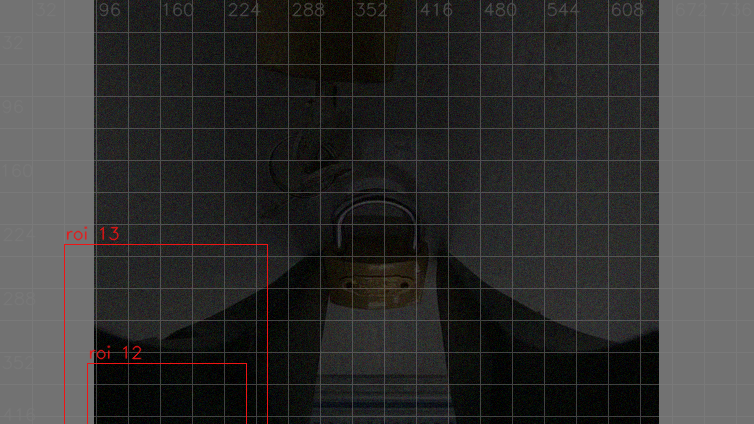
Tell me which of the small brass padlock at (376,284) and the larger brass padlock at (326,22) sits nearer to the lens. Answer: The larger brass padlock
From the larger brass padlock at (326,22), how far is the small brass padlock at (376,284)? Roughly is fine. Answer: About 9 cm
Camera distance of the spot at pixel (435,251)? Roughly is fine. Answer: About 15 cm
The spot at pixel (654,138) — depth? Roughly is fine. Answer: About 11 cm
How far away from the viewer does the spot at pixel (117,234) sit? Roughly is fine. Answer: About 14 cm
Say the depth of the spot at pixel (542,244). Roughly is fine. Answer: About 14 cm
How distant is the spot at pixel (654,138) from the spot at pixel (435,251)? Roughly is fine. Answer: About 8 cm
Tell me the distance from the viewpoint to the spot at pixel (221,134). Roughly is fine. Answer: About 11 cm
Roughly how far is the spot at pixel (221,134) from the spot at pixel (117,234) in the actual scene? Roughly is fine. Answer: About 7 cm
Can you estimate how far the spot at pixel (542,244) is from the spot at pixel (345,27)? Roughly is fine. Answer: About 11 cm
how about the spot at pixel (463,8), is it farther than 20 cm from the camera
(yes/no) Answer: No
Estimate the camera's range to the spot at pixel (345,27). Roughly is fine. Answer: About 8 cm
